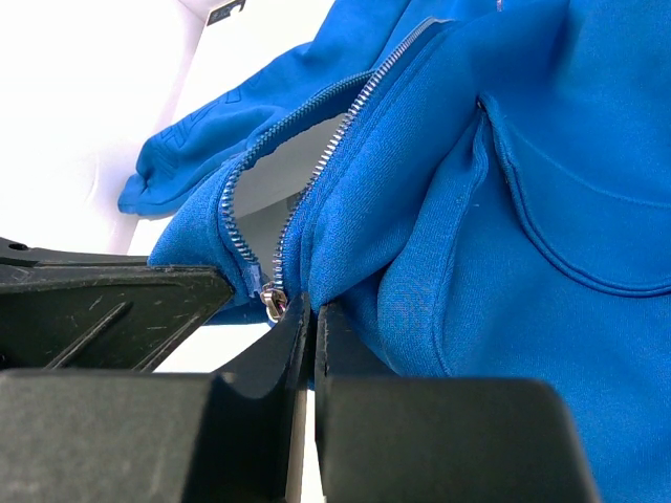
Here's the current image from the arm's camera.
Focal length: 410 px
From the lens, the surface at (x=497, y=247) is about 21 cm away.
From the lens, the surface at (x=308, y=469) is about 7 cm away.
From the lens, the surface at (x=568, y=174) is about 24 cm away.
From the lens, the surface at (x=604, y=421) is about 19 cm away.
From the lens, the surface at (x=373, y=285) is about 16 cm away.
